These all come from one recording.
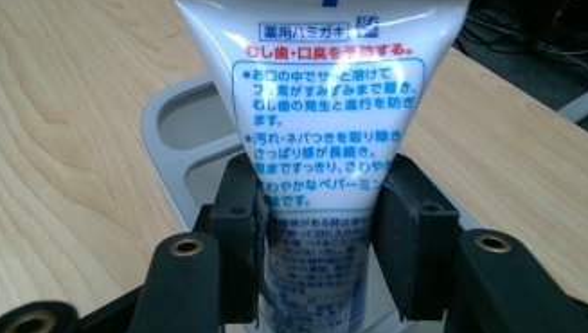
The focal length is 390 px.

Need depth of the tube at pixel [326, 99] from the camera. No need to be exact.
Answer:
Around 8 cm
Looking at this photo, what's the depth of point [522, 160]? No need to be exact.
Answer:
Around 30 cm
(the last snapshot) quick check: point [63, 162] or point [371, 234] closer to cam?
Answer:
Point [371, 234]
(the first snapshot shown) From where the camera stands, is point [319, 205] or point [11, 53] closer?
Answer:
Point [319, 205]
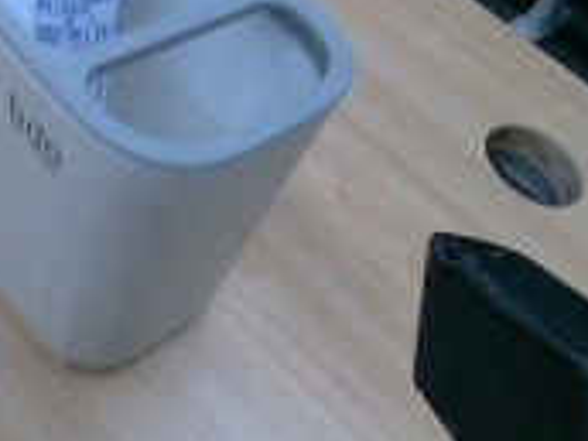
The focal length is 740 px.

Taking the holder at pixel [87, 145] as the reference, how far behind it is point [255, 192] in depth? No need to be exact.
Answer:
Around 4 cm
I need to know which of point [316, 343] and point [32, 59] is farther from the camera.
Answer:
Point [316, 343]
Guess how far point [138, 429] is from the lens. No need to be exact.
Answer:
Around 23 cm
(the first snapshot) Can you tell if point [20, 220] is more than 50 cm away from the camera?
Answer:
No
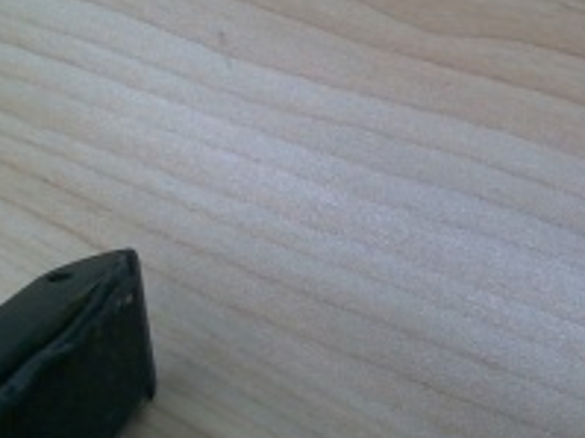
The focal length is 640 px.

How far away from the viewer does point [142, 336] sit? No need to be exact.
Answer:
Around 9 cm
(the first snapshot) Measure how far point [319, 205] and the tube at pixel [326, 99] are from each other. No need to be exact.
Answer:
Around 2 cm
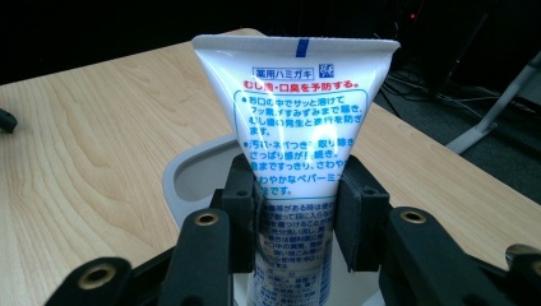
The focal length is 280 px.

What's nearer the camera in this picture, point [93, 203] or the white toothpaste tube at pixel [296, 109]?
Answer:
The white toothpaste tube at pixel [296, 109]
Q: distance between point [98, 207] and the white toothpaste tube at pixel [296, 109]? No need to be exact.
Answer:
Around 25 cm
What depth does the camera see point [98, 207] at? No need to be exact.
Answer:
Around 25 cm
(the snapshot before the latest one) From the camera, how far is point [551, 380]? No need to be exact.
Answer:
Around 9 cm
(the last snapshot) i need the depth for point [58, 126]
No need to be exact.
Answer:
Around 32 cm
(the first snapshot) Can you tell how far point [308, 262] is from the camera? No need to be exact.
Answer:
Around 9 cm
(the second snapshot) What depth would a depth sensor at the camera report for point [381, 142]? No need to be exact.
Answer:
Around 35 cm
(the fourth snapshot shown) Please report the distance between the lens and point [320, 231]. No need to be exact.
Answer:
Around 9 cm
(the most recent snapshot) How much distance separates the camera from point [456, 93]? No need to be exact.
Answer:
Around 174 cm
